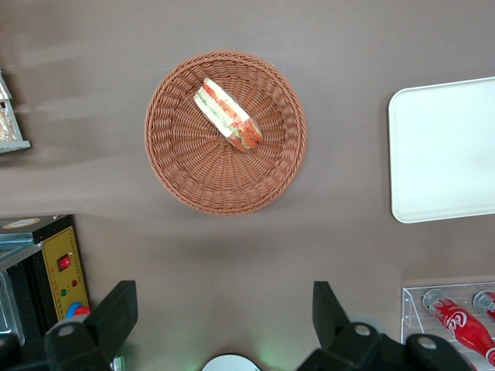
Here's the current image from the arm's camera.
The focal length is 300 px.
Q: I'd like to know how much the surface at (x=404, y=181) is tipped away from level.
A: 0 degrees
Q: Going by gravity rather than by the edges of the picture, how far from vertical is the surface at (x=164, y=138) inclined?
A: 36 degrees
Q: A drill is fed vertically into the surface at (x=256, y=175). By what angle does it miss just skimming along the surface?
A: 82 degrees
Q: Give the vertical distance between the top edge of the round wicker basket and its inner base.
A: 5 cm
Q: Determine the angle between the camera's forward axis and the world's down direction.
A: 11 degrees
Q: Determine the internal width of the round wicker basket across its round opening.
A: 28 cm
